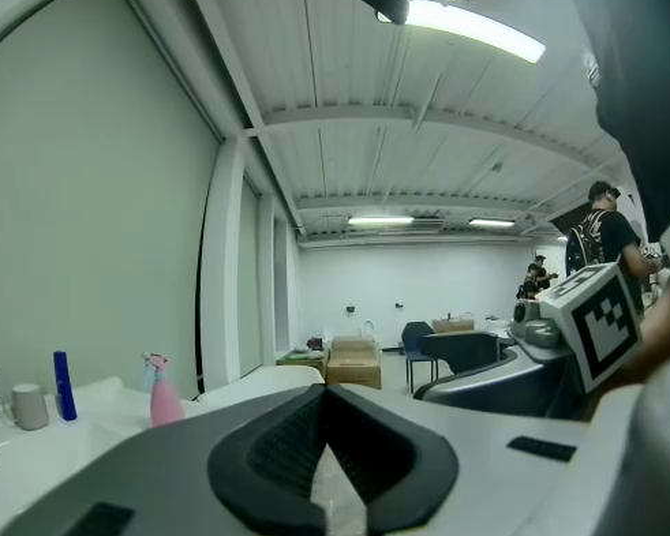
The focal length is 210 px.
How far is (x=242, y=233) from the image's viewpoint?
1.934m

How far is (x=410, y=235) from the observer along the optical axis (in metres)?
4.170

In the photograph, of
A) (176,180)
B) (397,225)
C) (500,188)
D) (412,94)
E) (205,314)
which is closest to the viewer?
(176,180)

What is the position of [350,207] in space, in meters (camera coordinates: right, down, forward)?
(0.250, -0.983, 3.310)

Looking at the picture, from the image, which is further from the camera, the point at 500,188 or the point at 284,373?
the point at 500,188

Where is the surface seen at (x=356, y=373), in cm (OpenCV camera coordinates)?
(22.3, 102.4, 187.1)

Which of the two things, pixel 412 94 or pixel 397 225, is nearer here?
pixel 412 94

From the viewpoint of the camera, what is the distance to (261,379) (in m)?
1.383

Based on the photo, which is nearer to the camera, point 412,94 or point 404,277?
point 412,94

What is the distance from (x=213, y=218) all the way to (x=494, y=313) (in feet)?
17.813

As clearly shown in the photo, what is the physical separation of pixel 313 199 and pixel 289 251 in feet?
3.082

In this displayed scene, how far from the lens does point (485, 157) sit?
7.529ft

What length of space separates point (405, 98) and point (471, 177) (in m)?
1.881

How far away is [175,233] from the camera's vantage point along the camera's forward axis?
1.014 meters

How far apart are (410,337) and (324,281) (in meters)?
2.202

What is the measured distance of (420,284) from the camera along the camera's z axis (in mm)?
4222

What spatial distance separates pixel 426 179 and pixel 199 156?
2915mm

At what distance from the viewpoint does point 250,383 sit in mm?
1254

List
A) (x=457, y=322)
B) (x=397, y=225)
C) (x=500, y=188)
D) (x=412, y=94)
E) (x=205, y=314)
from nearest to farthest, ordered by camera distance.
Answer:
(x=205, y=314) < (x=412, y=94) < (x=500, y=188) < (x=457, y=322) < (x=397, y=225)

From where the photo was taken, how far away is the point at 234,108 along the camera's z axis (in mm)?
1347

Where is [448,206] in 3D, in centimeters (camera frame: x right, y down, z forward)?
(192.9, -105.1, 324.4)

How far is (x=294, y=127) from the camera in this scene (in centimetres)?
167.8

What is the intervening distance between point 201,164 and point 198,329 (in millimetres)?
1205
